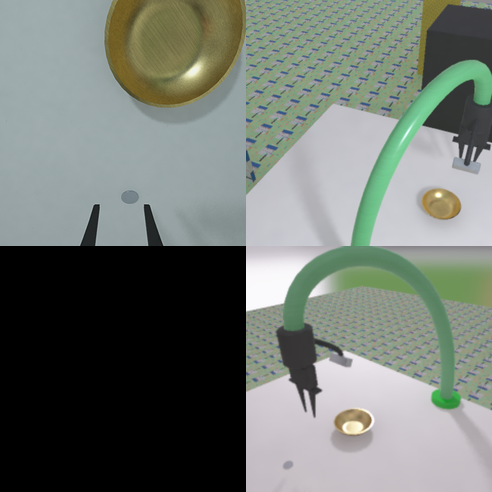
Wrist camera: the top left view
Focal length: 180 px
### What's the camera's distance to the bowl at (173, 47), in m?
Roughly 0.16 m.

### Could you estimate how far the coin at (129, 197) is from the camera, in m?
Roughly 0.24 m.

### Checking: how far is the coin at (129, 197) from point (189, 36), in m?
Close to 0.20 m.

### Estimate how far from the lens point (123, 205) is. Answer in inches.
Roughly 10 in.

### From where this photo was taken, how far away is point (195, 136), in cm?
Around 21 cm.

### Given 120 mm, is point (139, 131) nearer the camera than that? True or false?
false

